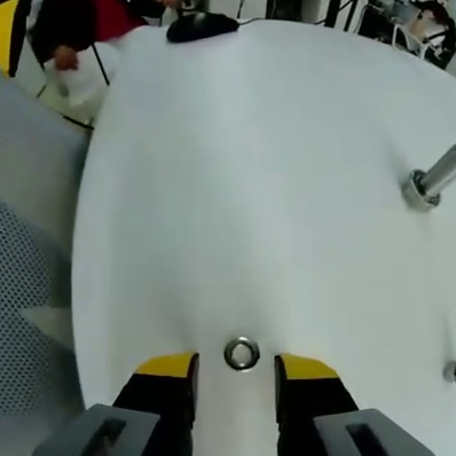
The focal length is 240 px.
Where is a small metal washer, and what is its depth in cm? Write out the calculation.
Location: (236, 343)
Edge pixels: (223, 354), (259, 354)
Apparent span = 259 - 223 = 36 px
Real span ~ 1.9 cm
Distance = focal length * real span / apparent span = 240 * 1.9 / 36 = 12.7 cm
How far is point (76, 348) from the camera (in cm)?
11.9
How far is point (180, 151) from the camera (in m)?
0.16
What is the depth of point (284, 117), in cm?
17.7
